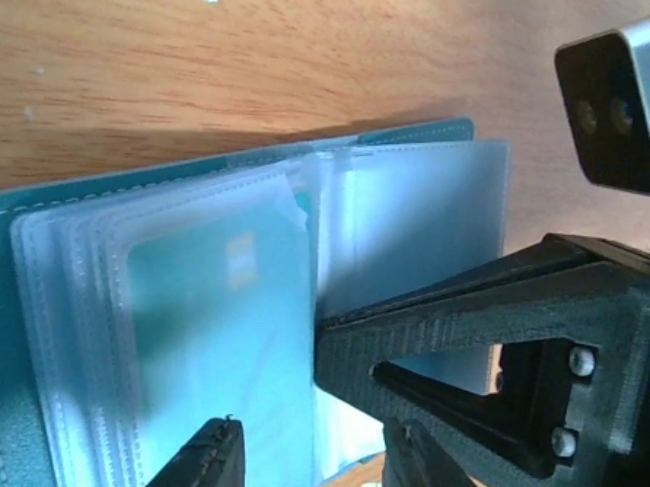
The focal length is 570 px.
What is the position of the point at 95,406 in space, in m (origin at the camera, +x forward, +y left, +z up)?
(0.100, 0.041, -0.029)

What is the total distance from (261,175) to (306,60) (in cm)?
3.4

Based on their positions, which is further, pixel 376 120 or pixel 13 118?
pixel 376 120

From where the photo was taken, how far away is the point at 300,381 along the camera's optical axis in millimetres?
144

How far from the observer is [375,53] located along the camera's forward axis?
15.5 cm

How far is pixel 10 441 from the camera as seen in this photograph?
98 mm

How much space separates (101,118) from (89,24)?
0.055ft

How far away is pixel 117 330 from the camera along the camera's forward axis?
9.8 centimetres

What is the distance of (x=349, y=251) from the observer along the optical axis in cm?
15.3

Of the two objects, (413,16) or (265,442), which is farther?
(413,16)

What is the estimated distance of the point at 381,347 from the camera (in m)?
0.142

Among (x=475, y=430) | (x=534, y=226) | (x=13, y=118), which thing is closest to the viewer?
(x=13, y=118)

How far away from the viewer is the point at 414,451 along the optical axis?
8.0 cm

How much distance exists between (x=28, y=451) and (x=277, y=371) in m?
0.056

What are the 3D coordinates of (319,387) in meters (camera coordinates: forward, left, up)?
(0.149, 0.001, -0.038)

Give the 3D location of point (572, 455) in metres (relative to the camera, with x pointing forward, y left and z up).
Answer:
(0.135, -0.058, -0.050)

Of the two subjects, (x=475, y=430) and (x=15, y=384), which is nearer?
(x=15, y=384)

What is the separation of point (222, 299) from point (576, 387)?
0.276 ft

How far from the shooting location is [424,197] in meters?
0.166

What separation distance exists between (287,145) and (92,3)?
53 millimetres

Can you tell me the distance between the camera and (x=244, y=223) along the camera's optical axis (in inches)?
4.64

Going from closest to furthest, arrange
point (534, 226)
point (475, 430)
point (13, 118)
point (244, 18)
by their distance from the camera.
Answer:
point (13, 118) → point (244, 18) → point (475, 430) → point (534, 226)

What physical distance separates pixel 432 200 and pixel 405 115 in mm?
26
